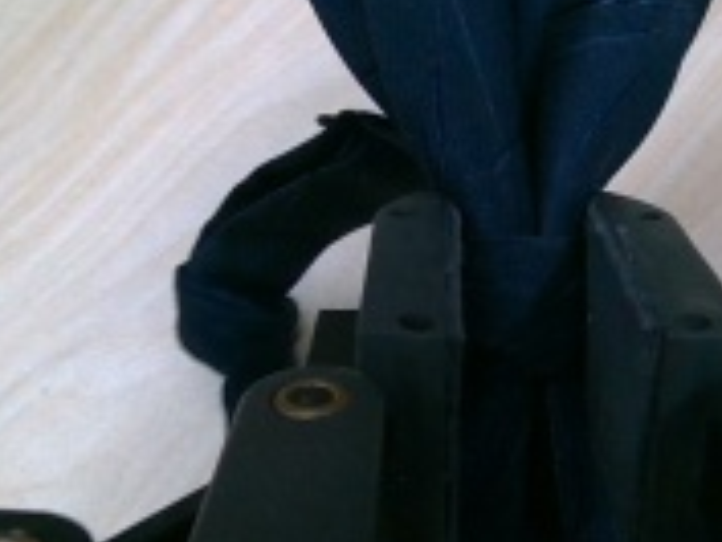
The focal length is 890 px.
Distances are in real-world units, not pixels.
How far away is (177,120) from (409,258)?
0.390 ft

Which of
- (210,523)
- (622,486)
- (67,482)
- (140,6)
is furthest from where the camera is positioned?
(140,6)

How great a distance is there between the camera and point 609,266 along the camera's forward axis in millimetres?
93

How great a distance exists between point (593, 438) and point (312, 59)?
0.125 meters

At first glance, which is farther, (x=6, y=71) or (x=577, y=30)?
(x=6, y=71)

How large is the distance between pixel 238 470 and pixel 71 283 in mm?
136

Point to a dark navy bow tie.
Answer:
[511, 26]

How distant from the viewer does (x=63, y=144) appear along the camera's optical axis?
20.3 cm

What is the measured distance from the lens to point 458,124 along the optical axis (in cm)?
10.2

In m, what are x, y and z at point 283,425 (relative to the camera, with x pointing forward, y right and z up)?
(0.074, -0.006, -0.013)

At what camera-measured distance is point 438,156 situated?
0.106 m

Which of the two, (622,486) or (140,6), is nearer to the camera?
(622,486)

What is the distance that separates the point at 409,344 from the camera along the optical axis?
8.1cm

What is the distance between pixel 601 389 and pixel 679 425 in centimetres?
1.5

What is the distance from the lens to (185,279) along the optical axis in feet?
0.587

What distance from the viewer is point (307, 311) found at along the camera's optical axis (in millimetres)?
184

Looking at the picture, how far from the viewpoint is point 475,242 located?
0.352ft

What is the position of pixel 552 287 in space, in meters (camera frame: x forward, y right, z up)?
(0.106, 0.023, -0.002)
